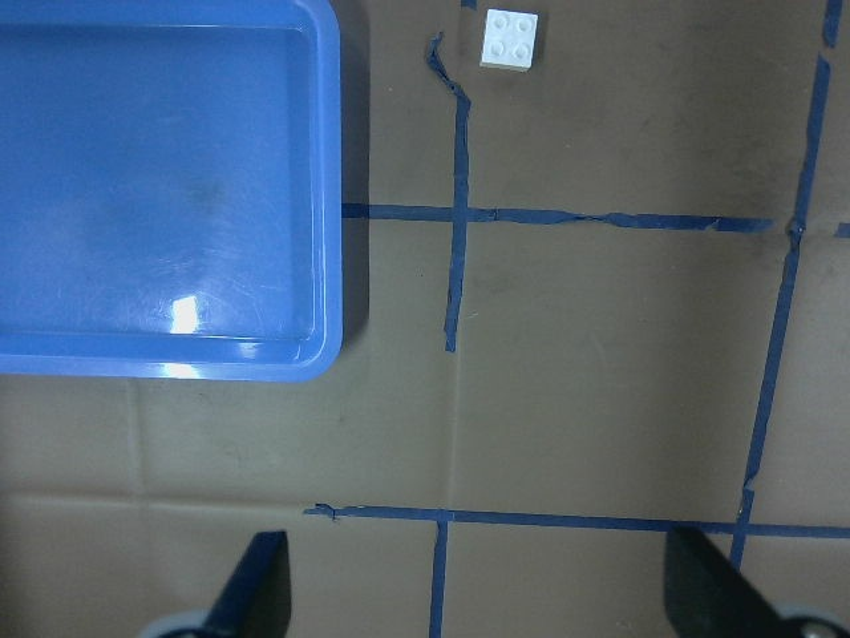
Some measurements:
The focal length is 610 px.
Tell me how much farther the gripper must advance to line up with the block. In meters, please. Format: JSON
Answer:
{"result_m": 0.25}
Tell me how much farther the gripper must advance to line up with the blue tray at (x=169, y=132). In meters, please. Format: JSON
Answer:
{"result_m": 0.28}
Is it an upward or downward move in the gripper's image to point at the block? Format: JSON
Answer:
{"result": "up"}
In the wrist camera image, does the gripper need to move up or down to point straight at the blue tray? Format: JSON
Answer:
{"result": "up"}
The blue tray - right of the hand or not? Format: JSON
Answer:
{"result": false}
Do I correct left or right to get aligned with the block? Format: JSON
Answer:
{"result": "right"}
